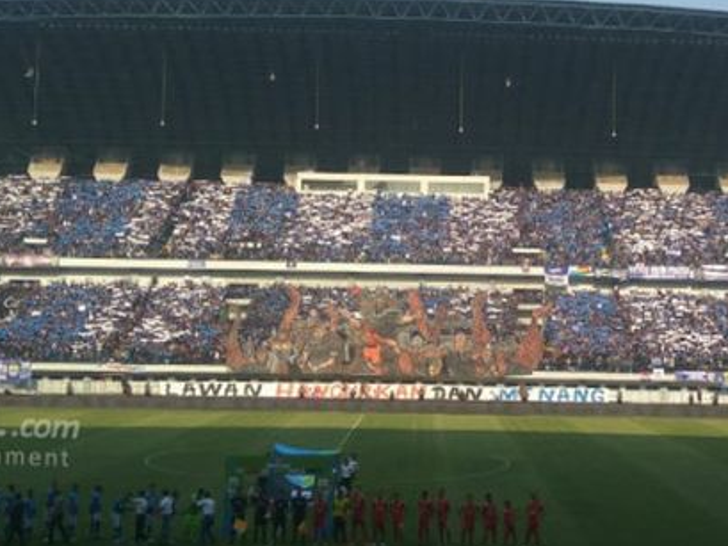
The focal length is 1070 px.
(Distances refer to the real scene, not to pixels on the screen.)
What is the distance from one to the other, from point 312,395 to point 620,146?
30.5 m

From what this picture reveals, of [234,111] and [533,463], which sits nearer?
[533,463]

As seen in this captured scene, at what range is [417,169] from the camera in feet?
246

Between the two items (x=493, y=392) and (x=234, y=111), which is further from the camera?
(x=234, y=111)

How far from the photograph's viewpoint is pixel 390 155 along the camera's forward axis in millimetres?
74339

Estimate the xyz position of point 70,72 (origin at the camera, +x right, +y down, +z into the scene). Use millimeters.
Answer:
(-18461, -12699, 68955)

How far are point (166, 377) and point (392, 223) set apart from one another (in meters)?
19.1

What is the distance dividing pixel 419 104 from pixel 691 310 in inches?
862

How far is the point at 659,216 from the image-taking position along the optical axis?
233 ft

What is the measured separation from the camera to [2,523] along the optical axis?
24.9 m

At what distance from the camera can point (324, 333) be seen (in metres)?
61.2

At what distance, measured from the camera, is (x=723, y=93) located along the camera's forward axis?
67570mm

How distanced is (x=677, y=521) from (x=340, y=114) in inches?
1949

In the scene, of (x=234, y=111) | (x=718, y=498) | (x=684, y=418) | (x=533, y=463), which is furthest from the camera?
(x=234, y=111)

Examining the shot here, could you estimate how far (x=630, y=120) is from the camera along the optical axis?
70.3 meters

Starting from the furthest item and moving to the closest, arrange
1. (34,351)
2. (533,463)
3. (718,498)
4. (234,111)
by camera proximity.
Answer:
(234,111), (34,351), (533,463), (718,498)

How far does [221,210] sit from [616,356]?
28.2 m

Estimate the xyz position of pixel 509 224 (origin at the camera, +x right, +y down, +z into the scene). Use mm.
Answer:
(9717, -3203, 70814)

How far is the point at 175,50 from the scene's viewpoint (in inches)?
2620

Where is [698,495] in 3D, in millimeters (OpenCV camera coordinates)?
(9148, 6094, 28814)

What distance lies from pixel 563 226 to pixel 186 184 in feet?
86.2

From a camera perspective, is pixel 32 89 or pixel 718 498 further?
pixel 32 89

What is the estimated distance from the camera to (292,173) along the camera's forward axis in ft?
248
